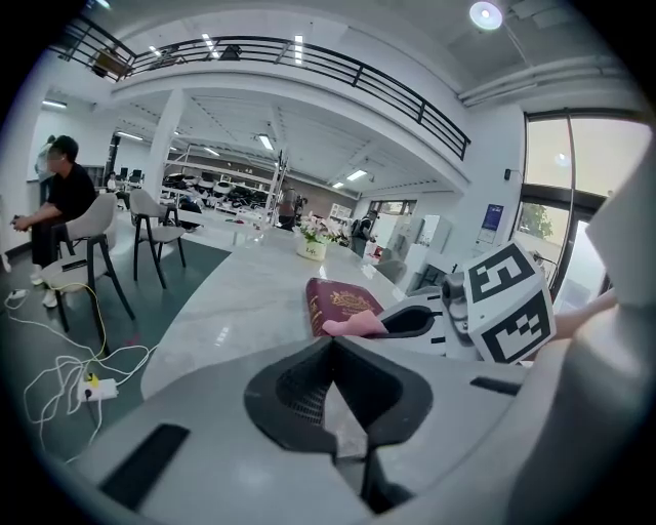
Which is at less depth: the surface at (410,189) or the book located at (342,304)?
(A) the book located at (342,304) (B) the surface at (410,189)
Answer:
(A)
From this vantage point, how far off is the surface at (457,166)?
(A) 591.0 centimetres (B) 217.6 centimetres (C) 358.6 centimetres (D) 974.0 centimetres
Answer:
(B)
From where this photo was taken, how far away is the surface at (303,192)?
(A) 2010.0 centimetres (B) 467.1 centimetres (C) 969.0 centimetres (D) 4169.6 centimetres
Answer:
(B)
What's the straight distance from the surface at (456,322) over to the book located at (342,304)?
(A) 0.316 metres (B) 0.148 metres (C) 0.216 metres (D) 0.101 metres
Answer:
(C)
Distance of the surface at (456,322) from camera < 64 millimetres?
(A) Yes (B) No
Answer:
(B)
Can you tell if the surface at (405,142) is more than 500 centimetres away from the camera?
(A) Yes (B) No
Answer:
(B)
